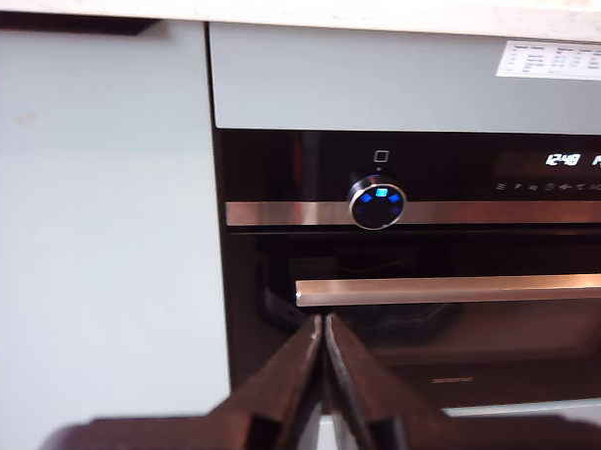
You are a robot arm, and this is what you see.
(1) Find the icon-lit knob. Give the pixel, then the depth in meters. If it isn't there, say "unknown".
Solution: x=378, y=205, 0.354 metres
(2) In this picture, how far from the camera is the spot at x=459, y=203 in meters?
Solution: Its depth is about 0.374 metres.
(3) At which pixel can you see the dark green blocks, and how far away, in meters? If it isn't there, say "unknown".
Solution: unknown
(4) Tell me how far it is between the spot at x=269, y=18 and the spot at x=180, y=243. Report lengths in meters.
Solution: That's roughly 0.185 metres.
